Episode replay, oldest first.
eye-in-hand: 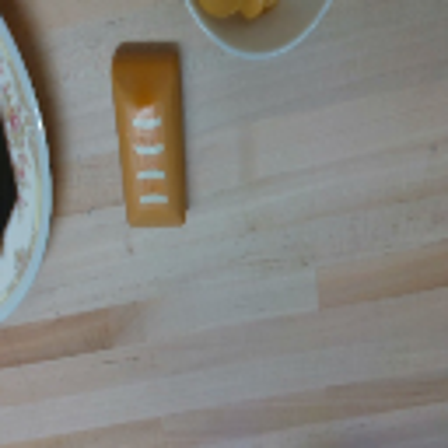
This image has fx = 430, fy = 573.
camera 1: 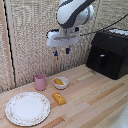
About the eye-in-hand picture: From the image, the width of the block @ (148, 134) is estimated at 0.046 m.
